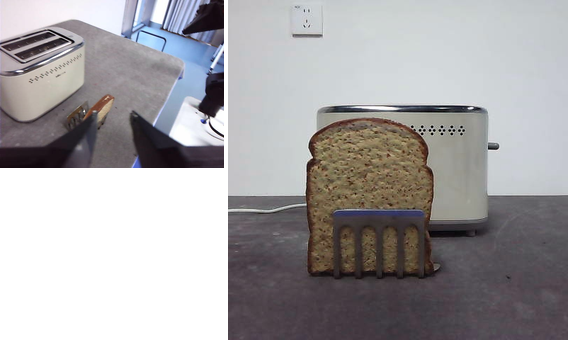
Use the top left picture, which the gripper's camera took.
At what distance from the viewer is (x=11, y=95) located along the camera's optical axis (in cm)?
35.8

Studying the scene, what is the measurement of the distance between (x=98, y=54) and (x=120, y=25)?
3.533 feet

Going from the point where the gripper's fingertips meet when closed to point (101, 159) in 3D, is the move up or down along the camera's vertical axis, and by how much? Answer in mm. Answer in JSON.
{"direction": "down", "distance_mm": 154}

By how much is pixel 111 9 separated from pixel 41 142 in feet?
4.42

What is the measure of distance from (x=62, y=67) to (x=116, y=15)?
4.332 feet

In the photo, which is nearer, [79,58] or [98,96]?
[79,58]

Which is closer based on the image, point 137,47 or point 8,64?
point 8,64

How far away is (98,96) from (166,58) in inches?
18.18

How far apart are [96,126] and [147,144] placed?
4.8cm

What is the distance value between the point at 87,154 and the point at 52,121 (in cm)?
39.1

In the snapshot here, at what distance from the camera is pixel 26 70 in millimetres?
336

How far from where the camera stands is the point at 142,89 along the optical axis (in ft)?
2.03

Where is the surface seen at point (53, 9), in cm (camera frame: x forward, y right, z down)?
(94.3, -35.9, -43.9)

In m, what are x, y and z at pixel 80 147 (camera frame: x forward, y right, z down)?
(0.087, -0.018, 0.034)

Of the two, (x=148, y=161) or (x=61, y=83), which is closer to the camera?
(x=148, y=161)

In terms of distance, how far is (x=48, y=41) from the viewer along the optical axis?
17.18 inches

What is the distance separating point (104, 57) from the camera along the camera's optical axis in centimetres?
76.2

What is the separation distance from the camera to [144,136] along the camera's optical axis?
9.3cm

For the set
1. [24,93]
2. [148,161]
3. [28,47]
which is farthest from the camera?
[28,47]

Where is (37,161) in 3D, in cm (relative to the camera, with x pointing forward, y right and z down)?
(5.2, -2.5, 2.5)

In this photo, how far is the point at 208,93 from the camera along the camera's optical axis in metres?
0.55

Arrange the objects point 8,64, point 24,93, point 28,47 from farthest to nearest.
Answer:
point 28,47
point 24,93
point 8,64

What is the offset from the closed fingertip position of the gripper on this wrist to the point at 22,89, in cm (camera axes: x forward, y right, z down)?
(22.9, -20.4, -1.9)

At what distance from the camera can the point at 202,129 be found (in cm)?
50.8

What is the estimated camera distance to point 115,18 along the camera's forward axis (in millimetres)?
1583

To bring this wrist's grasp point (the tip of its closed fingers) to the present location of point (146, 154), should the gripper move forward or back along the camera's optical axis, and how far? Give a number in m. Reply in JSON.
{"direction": "back", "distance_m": 0.031}

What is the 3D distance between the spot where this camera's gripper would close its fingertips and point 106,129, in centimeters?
35.1
